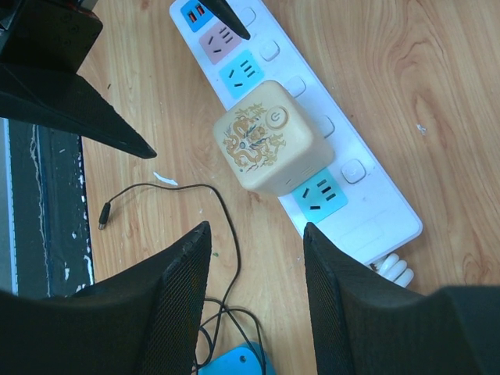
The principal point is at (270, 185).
Input: Could you estimate how far the beige cube plug is from the gripper's fingertips in each direction? Please give signed x, y, z in millimeters, where the axes are x right, y down, z forward.
Output: (8, -43, 57)
Input: Output the position of the white power strip minus the position of the fingertips, along camera axes x right, y down, z forward, in millimeters.
Output: (79, 8, 87)
